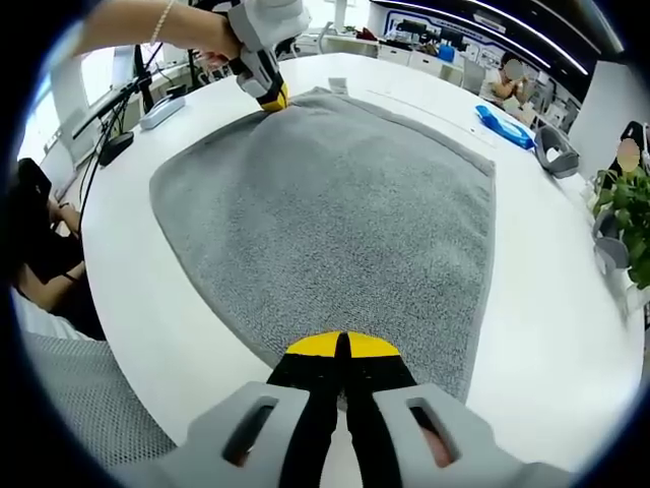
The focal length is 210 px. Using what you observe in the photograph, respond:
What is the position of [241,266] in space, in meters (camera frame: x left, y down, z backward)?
(0.068, 0.021, -0.142)

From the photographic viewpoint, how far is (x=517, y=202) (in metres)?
0.22

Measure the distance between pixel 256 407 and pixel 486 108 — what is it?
70.0 centimetres

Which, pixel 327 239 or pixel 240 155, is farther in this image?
pixel 240 155

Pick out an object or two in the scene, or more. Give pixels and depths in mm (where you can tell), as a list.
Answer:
- grey towel (335, 214): 174 mm
- green plant (628, 219)

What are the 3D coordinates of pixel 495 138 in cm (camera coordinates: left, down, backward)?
(-35.3, -21.9, -34.4)

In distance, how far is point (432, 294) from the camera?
0.460ft

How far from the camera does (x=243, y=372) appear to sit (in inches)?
4.04

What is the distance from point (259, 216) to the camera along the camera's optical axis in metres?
0.17

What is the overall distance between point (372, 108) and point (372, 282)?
1.000 ft

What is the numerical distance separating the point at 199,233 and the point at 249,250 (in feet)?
0.17

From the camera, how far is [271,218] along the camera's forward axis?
0.17 metres

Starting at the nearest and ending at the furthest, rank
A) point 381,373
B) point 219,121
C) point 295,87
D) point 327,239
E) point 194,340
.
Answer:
point 381,373 → point 194,340 → point 327,239 → point 219,121 → point 295,87

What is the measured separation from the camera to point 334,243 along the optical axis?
15.8 cm

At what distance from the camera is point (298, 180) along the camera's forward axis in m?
0.19

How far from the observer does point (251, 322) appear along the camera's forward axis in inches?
4.76

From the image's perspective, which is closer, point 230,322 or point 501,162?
point 230,322

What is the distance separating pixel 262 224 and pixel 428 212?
0.475 ft
